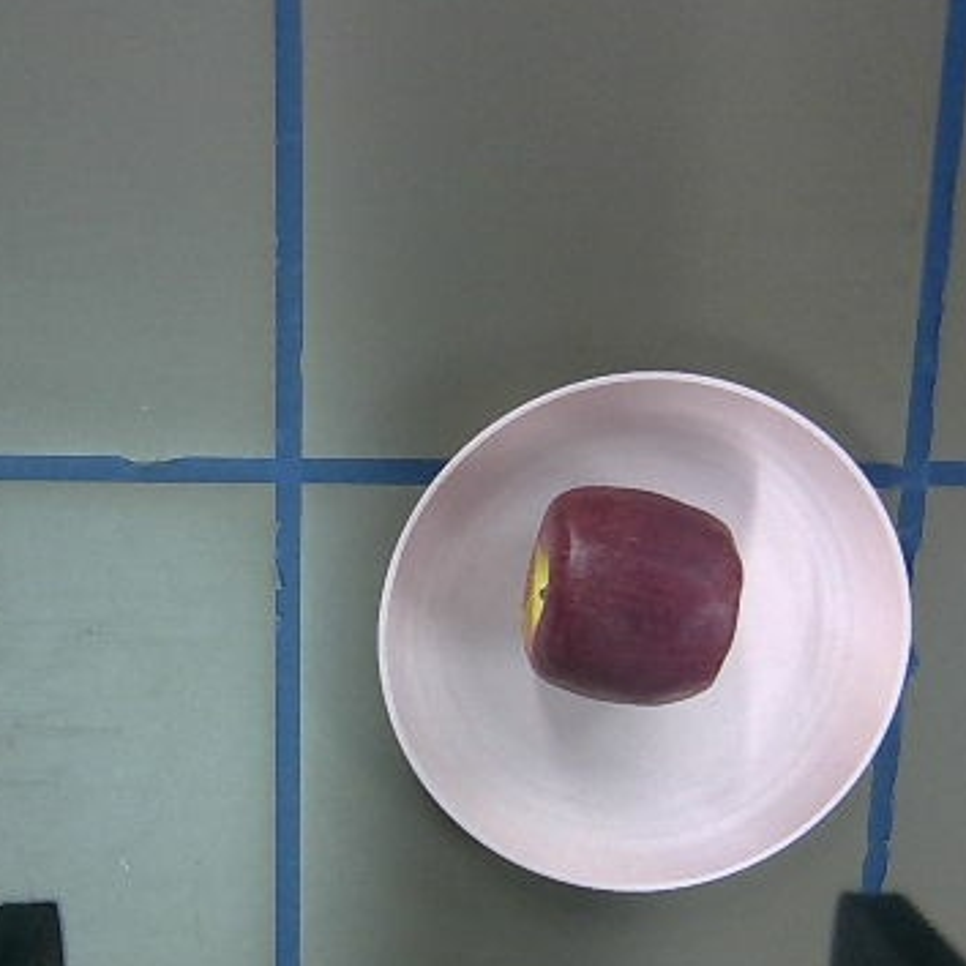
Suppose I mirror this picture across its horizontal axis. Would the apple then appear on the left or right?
Right

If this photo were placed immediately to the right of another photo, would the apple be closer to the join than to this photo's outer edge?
No

